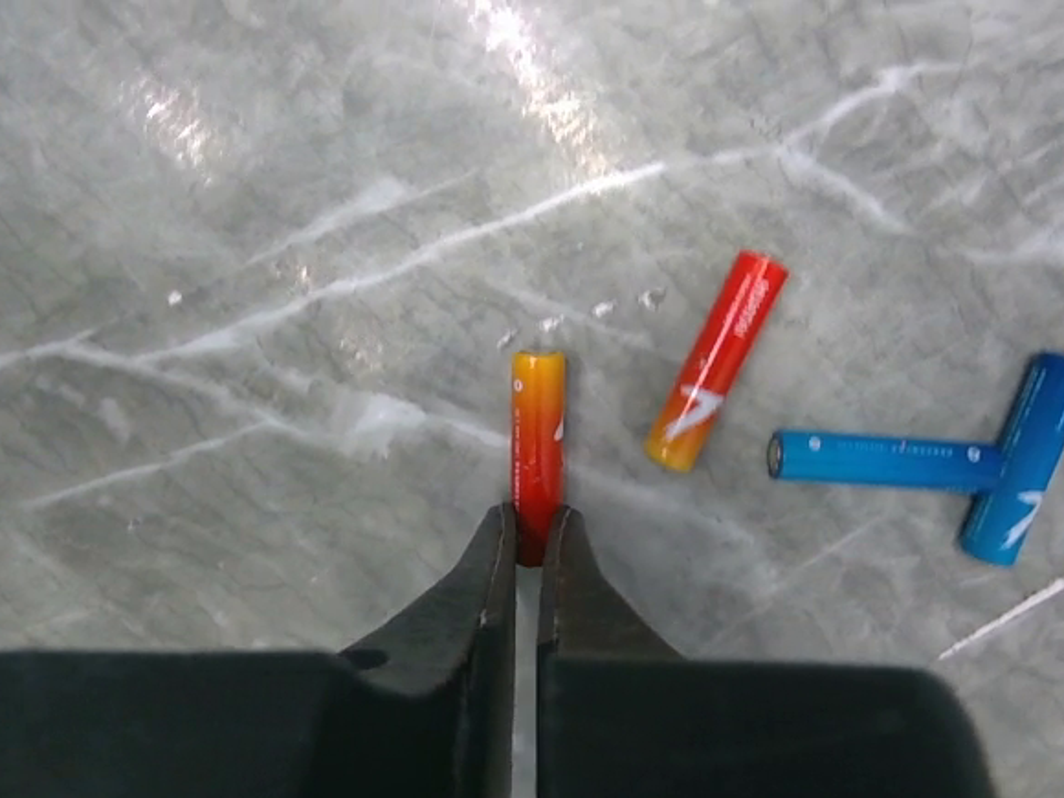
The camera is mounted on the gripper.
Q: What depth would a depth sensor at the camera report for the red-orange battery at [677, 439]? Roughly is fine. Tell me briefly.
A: Looks like 0.14m.
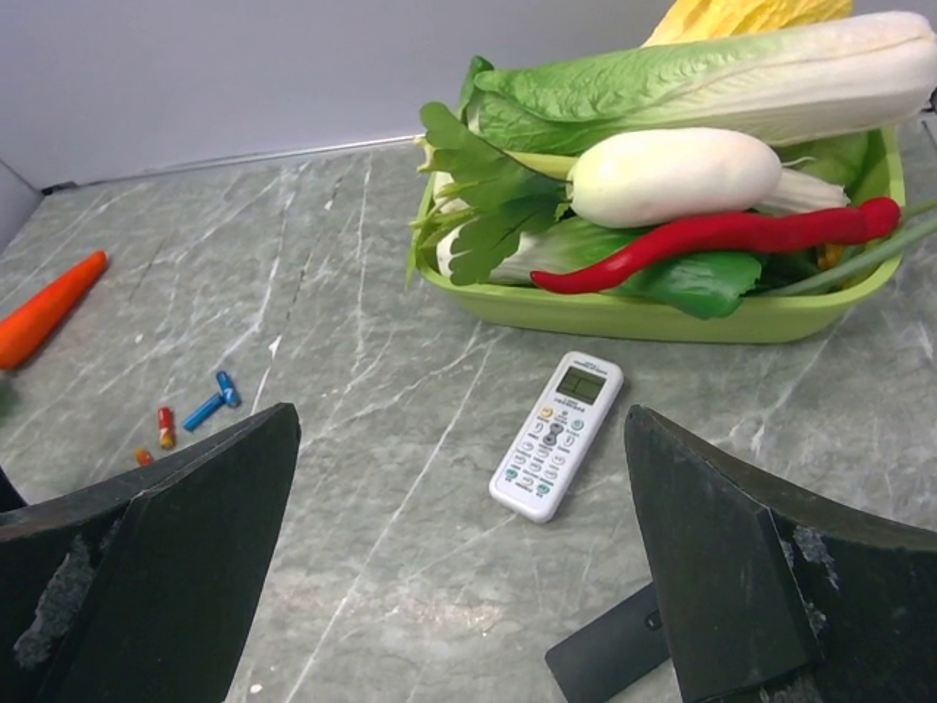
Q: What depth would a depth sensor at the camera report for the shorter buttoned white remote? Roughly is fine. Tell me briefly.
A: Looks like 0.40m.
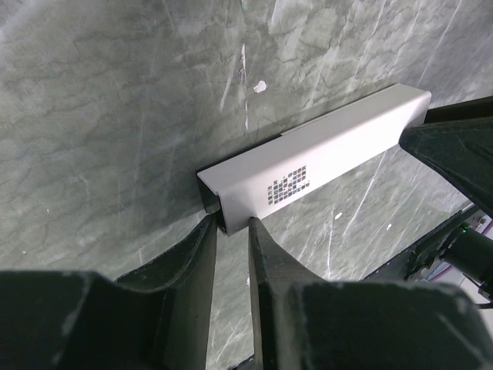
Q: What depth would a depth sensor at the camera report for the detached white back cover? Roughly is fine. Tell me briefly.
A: Looks like 0.14m.
